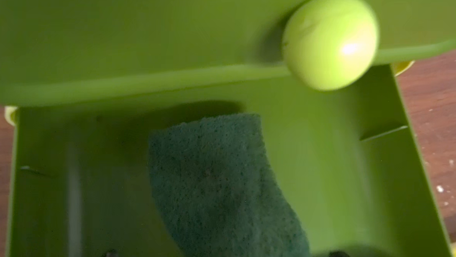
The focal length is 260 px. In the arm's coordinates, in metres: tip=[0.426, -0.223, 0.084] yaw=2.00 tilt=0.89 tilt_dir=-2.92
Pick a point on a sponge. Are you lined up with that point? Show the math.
Sponge: at (225, 198)
Where the gripper would land if it went straight down: (207, 244)
Error right in the picture ≈ 0.007 m
Error up in the picture ≈ 0.019 m
Picture right, in the arm's axes = (cos(yaw), sin(yaw)) = (cos(2.00), sin(2.00)) = (-0.416, 0.909)
Picture up, in the arm's axes = (-sin(yaw), cos(yaw)) = (-0.909, -0.416)
Move = error right × picture right + error up × picture up = 0.007 × (-0.416, 0.909) + 0.019 × (-0.909, -0.416) = (-0.020, -0.002) m
New position = tip + move = (0.426, -0.223) + (-0.020, -0.002) = (0.406, -0.225) m
Distance to move = √((-0.020)² + (-0.002)²) = 0.02010 m
Lined up (within 0.02 m)? 0.02010 ≥ 0.02, so no
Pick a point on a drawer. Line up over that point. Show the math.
Drawer: at (372, 178)
Where the gripper would land if it went straight down: (207, 244)
Error right in the picture ≈ 0.113 m
Error up in the picture ≈ 0.032 m
Picture right, in the arm's axes = (cos(yaw), sin(yaw)) = (cos(2.00), sin(2.00)) = (-0.416, 0.909)
Picture up, in the arm's axes = (-sin(yaw), cos(yaw)) = (-0.909, -0.416)
Move = error right × picture right + error up × picture up = 0.113 × (-0.416, 0.909) + 0.032 × (-0.909, -0.416) = (-0.076, 0.089) m
New position = tip + move = (0.426, -0.223) + (-0.076, 0.089) = (0.350, -0.134) m
Distance to move = √((-0.076)² + 0.089²) = 0.117 m
Lined up before moving (within 0.02 m)? 0.117 ≥ 0.02, so no
